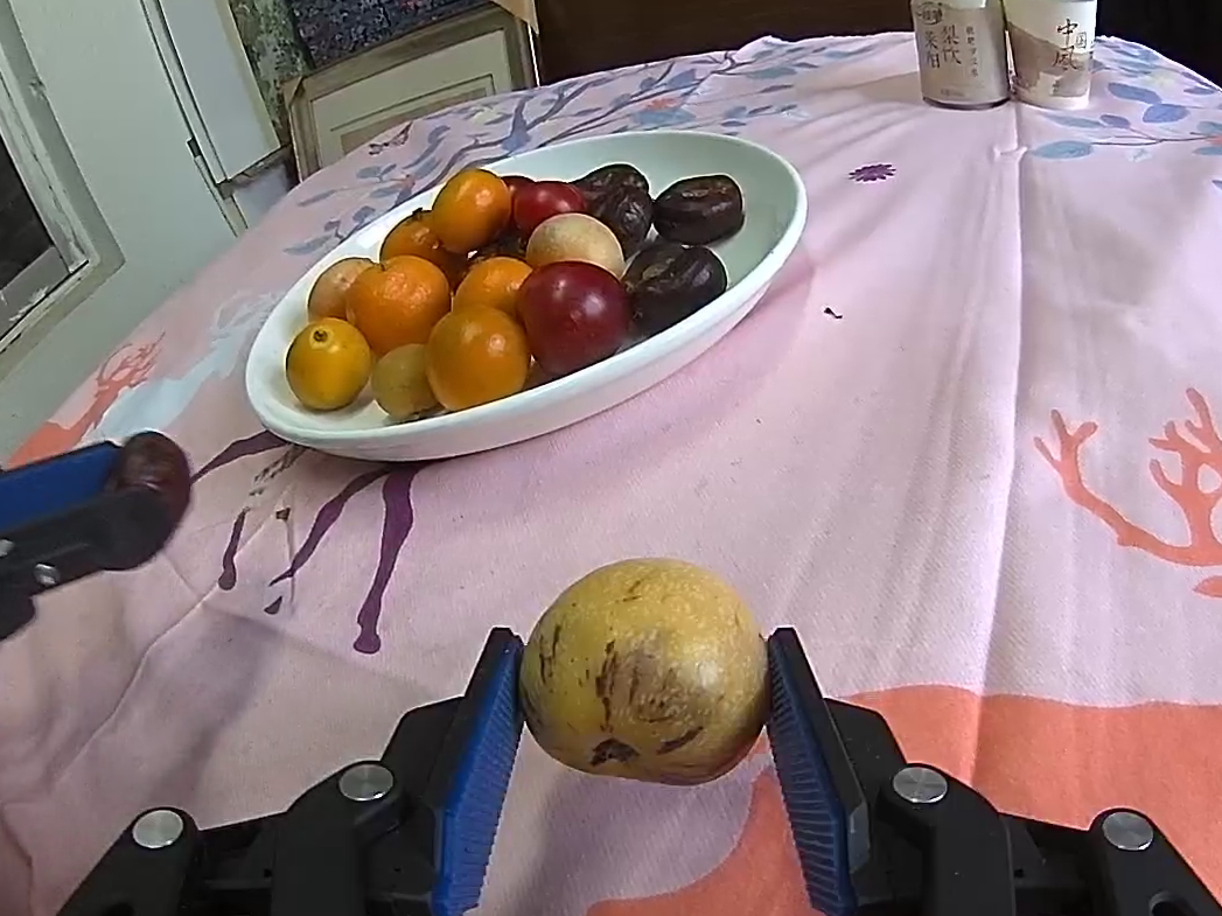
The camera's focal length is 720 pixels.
Question: Any idea how wide the yellow fruit located at <644, 663> is? Use a full sentence.
Answer: The physical width of the yellow fruit located at <644, 663> comes out to 1.5 inches.

Question: distance from the white plate located at <360, 432> to the yellow fruit located at <644, 663>? Use a full sentence.
Answer: In the real scene, the white plate located at <360, 432> and the yellow fruit located at <644, 663> are separated by 5.8 inches, point to point.

Question: I want the one farther from the camera, the dark fruit located at <697, 210> or the drink can located at <956, 11>. Use a full sentence.
Answer: In terms of distance to the camera, between the dark fruit located at <697, 210> and the drink can located at <956, 11> the larger belongs to the drink can.

